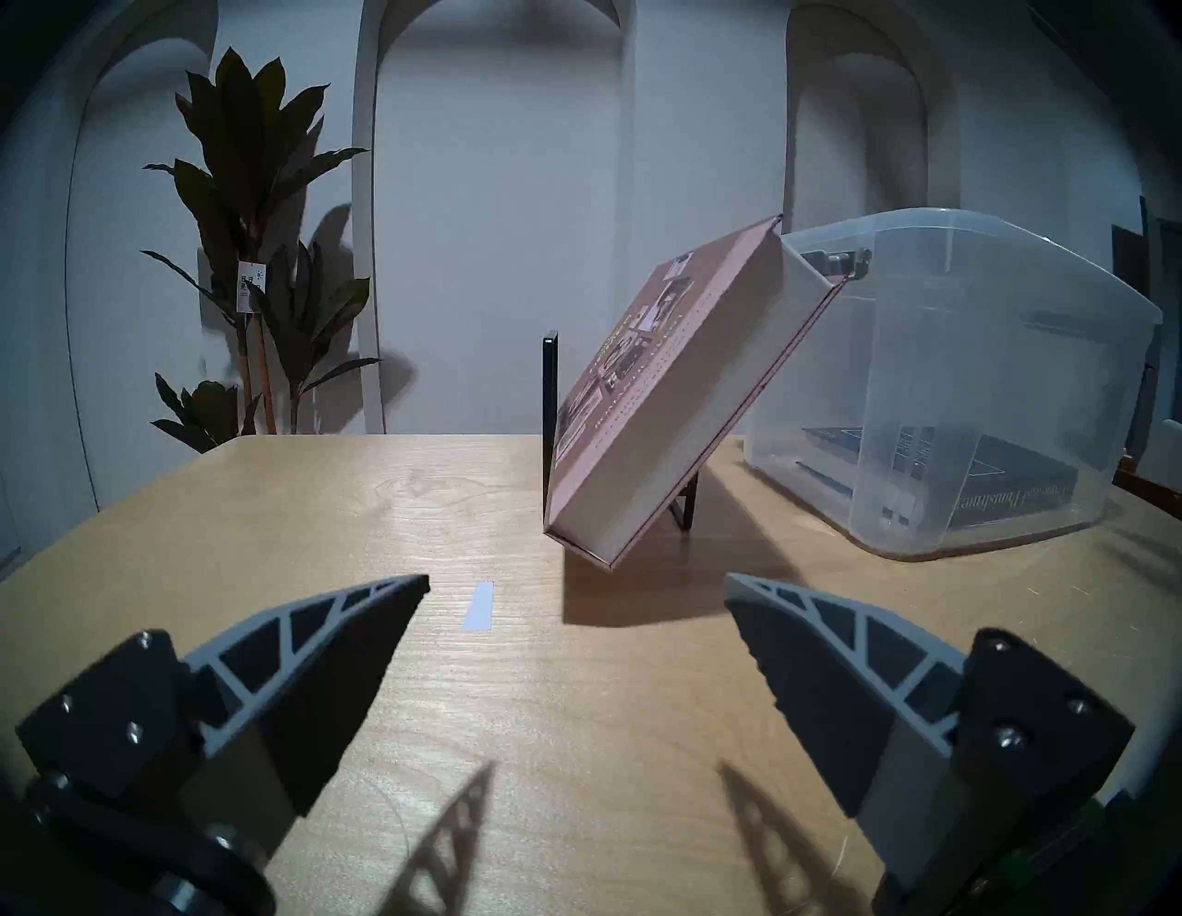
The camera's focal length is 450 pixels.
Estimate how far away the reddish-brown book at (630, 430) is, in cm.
19.4
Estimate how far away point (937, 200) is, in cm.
148.6
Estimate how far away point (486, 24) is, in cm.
119.0
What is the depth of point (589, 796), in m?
0.142
